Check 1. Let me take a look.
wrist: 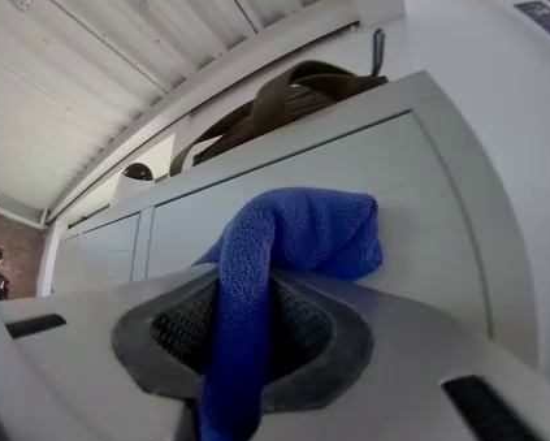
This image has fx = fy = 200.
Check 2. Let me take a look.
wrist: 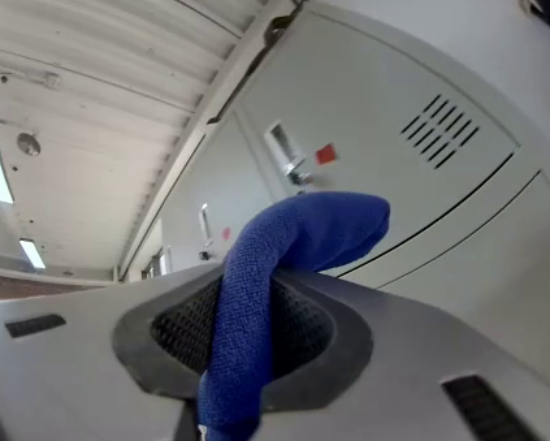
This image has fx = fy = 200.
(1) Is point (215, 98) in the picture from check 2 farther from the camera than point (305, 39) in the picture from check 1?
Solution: yes
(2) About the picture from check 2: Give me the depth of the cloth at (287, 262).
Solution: about 11.0 cm
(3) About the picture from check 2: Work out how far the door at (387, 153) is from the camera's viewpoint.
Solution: about 20.9 cm
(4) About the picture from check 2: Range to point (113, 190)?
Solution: about 180.4 cm
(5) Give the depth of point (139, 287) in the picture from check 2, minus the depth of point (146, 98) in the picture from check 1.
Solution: -94.7 cm
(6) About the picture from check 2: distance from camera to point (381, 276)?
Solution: about 21.9 cm
